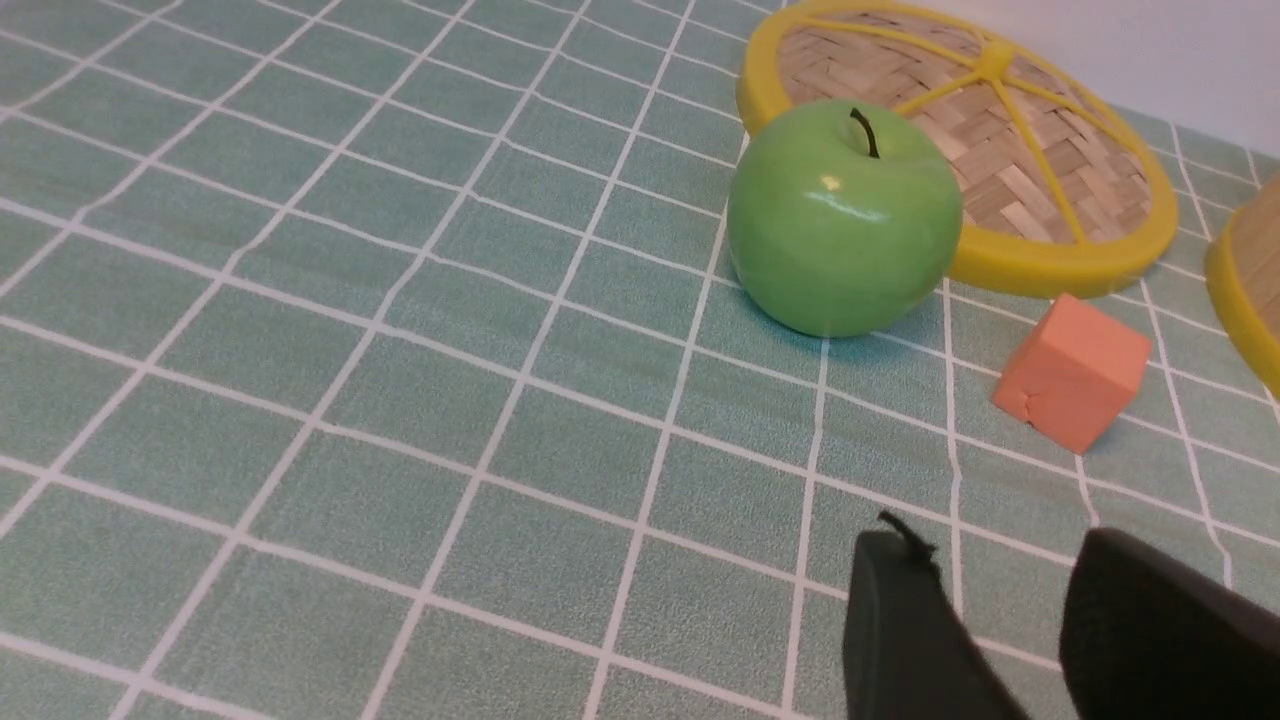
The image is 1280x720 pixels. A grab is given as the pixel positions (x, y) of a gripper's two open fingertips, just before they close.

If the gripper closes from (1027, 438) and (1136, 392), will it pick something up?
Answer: Yes

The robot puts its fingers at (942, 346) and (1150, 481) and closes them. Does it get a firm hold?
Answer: Yes

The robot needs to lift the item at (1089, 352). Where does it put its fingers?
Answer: [[980, 345], [1128, 432]]

